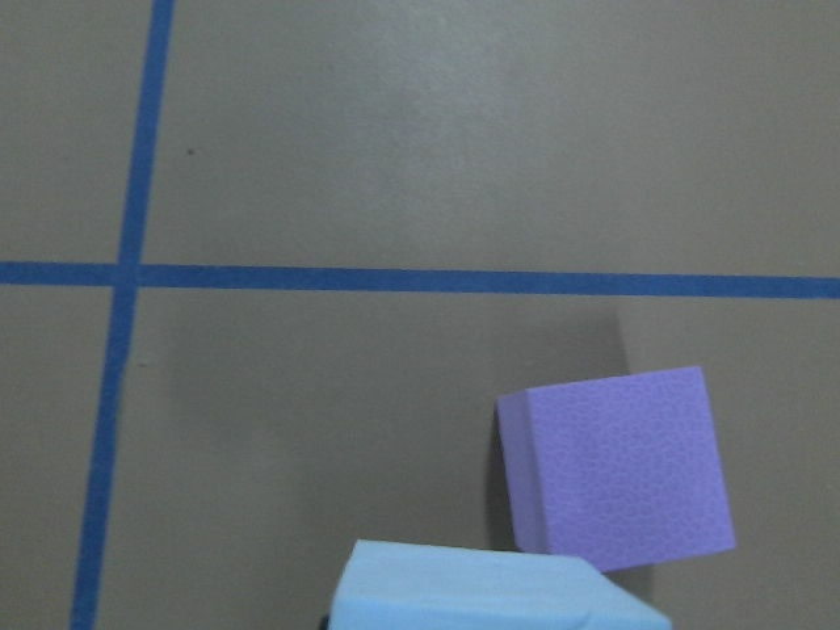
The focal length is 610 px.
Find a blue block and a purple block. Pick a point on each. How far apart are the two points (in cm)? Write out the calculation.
Blue block: at (395, 587), depth: about 11.7 cm
Purple block: at (617, 486), depth: about 21.1 cm
Difference in the image plane: about 7.4 cm
Depth difference = 21.1 - 11.7 = 9.4 cm
Distance = sqrt(difference in the image plane^2 + depth difference^2) = sqrt(7.4^2 + 9.4^2) = 12.0 cm
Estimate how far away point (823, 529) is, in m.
0.270
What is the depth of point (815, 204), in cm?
29.7
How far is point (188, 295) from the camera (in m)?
0.274
